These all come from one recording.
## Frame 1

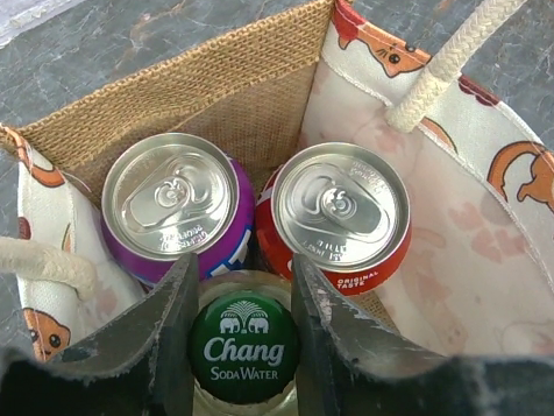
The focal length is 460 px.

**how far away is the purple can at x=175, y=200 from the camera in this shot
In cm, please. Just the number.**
17.5

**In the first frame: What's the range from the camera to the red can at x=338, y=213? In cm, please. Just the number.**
17.4

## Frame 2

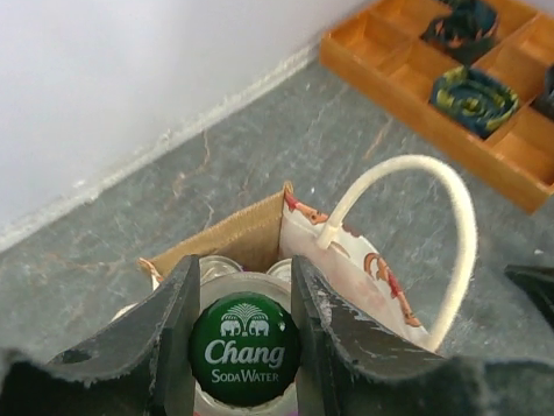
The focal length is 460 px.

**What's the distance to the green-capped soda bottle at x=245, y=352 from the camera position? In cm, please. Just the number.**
10.5

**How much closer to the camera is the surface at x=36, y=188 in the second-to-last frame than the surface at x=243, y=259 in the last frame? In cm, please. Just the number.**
28.4

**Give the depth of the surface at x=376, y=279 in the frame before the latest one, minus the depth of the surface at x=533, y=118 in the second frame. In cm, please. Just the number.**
-37.6

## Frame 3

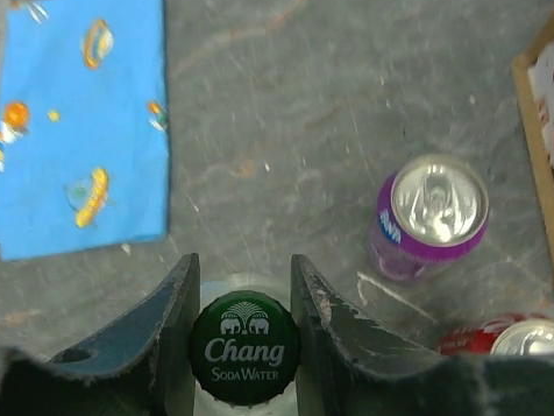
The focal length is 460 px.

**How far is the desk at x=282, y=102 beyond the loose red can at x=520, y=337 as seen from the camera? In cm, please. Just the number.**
18.5

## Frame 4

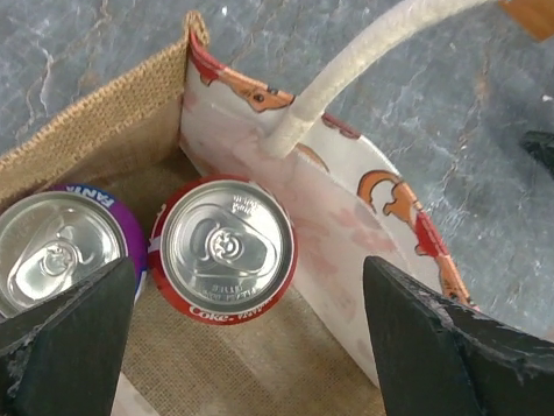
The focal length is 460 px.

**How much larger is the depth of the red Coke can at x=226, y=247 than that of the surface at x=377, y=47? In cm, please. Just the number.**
5.3

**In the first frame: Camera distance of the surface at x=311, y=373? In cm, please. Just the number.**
10.2

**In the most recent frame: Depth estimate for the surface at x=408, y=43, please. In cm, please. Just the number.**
34.3

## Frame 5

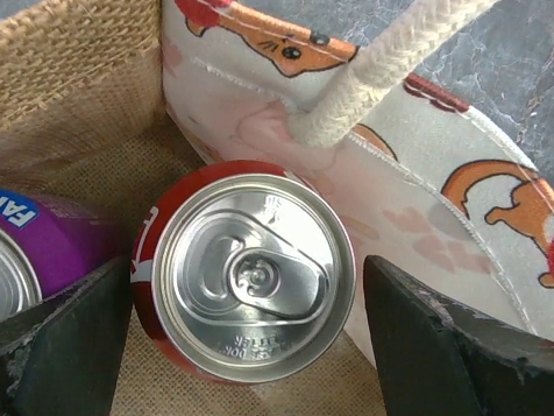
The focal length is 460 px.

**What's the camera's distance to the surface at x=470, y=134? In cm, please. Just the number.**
9.7

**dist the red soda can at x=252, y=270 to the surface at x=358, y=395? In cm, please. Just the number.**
15.5

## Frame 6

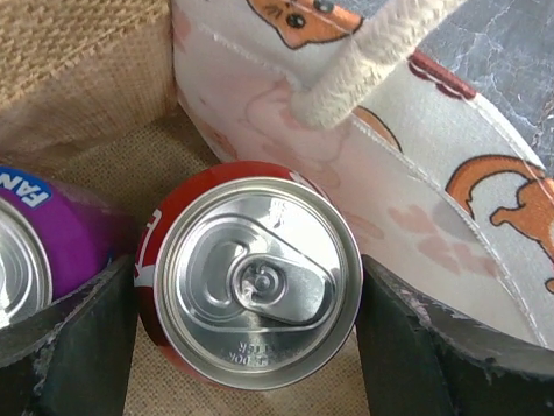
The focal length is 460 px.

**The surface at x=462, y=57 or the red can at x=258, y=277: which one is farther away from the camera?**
surface at x=462, y=57

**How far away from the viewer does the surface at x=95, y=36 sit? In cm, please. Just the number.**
9.7

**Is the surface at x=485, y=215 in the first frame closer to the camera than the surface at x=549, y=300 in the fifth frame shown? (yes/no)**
No.

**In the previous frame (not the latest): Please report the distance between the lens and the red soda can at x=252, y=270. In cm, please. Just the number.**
11.6

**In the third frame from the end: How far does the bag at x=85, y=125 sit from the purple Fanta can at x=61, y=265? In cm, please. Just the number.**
5.5

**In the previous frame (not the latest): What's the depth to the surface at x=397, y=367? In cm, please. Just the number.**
11.4

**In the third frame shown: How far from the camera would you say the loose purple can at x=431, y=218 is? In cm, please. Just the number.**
26.4

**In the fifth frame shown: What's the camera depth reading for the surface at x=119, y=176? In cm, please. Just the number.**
21.4

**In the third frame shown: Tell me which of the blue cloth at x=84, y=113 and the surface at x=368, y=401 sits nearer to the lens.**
surface at x=368, y=401

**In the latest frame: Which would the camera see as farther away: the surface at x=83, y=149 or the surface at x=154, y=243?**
surface at x=83, y=149

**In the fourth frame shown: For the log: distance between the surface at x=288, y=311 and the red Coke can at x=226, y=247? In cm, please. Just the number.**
12.9

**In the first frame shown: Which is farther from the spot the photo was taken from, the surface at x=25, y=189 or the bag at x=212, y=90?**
bag at x=212, y=90

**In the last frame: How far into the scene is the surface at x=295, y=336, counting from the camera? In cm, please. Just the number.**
11.4

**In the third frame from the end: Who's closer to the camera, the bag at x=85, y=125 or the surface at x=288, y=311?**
bag at x=85, y=125

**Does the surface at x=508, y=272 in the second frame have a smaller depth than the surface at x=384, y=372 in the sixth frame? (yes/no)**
No.

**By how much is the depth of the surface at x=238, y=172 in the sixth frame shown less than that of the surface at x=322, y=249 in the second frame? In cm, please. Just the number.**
26.9

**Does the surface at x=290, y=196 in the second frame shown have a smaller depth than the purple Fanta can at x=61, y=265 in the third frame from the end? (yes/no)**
No.

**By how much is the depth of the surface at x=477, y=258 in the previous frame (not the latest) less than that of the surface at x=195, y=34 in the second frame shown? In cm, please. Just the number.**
37.1

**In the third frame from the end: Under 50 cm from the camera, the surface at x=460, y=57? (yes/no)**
Yes.

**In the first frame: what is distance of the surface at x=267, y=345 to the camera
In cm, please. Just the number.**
10.7

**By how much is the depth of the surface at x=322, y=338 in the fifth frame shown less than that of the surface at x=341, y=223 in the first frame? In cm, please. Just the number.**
5.3

